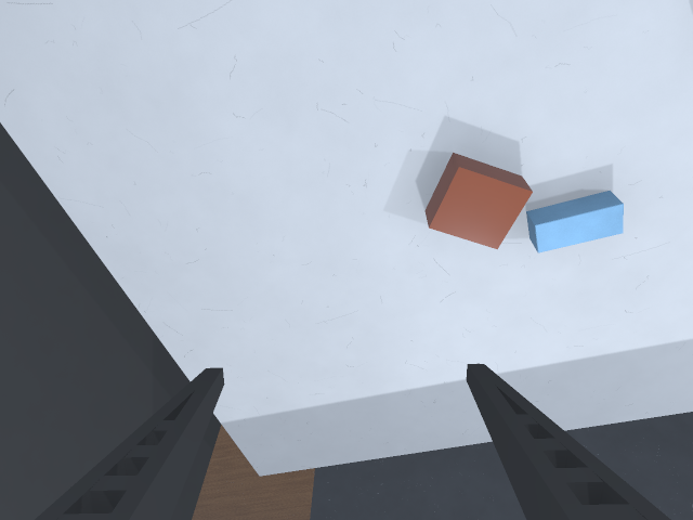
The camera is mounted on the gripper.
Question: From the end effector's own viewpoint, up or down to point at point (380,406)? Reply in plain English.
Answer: Nudge it down.

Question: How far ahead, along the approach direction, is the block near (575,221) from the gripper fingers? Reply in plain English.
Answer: That'd be 25.4 cm.

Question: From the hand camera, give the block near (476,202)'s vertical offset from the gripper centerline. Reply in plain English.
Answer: Just 0.5 cm up.

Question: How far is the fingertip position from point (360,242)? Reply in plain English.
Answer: Estimated at 29.9 cm.

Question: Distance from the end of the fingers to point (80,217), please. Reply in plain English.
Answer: Around 38.1 cm, I'd say.

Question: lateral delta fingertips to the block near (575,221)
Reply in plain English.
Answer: For the block near (575,221): 18.3 cm right.

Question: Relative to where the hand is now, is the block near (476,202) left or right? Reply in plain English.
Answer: Right!

